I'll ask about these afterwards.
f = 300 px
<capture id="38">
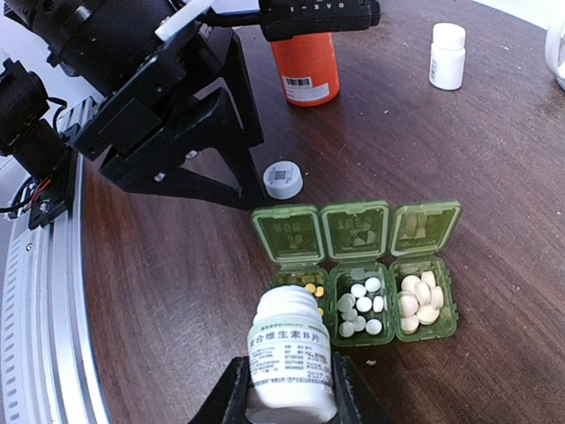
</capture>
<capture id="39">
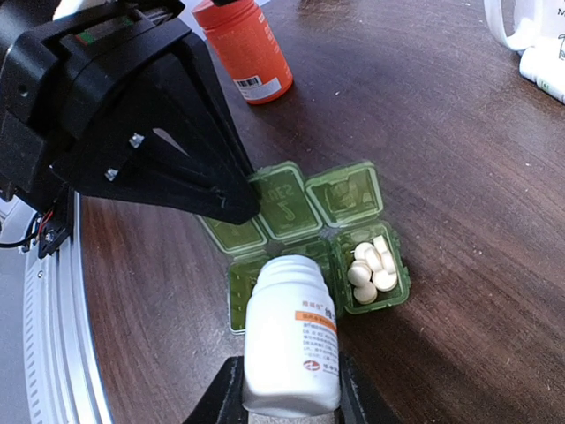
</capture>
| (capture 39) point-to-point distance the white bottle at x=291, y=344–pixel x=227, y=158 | 3 inches |
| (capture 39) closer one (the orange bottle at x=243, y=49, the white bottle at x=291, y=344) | the white bottle |
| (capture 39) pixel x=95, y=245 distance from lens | 10 inches |
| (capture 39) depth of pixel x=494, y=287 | 5 inches |
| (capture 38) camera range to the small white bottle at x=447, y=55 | 8 inches |
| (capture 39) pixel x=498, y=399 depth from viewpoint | 4 inches |
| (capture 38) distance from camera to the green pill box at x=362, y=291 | 6 inches |
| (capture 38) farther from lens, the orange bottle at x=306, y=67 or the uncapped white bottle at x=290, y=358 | the orange bottle |
